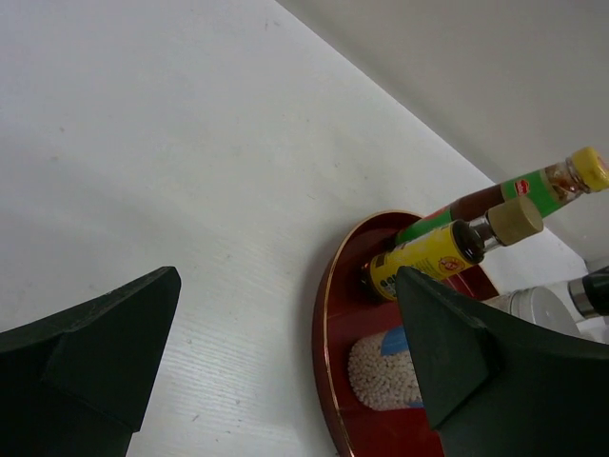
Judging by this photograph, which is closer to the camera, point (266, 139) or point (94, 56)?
point (94, 56)

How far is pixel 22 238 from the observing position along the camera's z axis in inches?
8.20

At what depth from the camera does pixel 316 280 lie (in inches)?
12.66

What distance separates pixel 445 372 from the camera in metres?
0.10

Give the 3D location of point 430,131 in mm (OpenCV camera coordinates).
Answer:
(210, -161, 584)

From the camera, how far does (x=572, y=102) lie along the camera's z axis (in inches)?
20.97

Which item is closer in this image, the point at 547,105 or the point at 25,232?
the point at 25,232

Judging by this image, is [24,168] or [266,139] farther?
[266,139]

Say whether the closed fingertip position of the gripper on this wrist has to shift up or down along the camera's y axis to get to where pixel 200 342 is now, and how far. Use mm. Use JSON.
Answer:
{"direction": "down", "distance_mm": 54}

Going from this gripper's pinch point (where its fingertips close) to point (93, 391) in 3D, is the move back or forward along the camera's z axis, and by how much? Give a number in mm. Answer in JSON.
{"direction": "back", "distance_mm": 60}

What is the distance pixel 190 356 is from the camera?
9.26 inches

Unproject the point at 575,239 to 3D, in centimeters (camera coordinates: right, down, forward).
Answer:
(58.0, 1.2, 76.6)

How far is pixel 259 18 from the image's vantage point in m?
0.44

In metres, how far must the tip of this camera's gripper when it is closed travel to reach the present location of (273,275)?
0.15

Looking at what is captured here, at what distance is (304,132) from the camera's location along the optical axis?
1.299 ft

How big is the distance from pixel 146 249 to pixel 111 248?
0.02m

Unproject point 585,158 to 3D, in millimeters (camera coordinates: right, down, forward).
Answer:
(203, -53, 259)

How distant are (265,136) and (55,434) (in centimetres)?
31.4

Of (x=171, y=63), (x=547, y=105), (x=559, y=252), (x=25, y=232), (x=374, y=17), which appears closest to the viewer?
(x=25, y=232)

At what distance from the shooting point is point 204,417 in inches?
8.85

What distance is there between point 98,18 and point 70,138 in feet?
0.41

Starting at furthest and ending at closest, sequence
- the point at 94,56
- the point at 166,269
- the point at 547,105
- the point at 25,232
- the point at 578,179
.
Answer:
1. the point at 547,105
2. the point at 94,56
3. the point at 578,179
4. the point at 25,232
5. the point at 166,269

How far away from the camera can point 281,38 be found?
447mm

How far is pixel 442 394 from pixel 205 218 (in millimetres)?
219

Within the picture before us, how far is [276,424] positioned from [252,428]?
1.8 cm

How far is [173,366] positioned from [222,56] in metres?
0.30

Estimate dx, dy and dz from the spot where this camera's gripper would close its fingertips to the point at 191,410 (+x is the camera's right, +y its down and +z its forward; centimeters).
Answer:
(-5.9, 9.0, 7.3)
